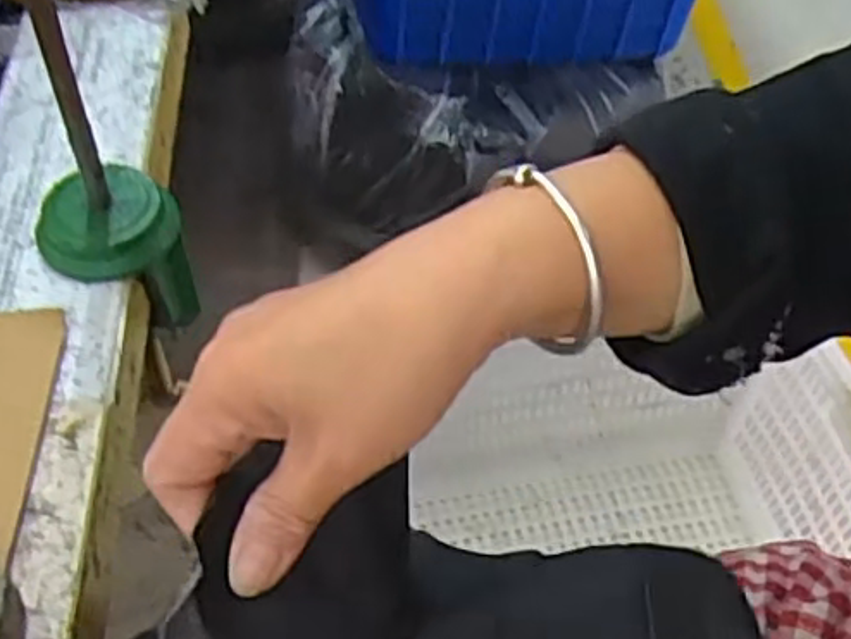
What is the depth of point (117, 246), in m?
0.430
